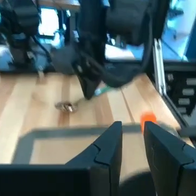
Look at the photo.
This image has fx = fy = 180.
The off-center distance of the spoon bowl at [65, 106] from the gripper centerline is 5.1 in left.
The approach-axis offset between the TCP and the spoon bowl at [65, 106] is 10.7 in.
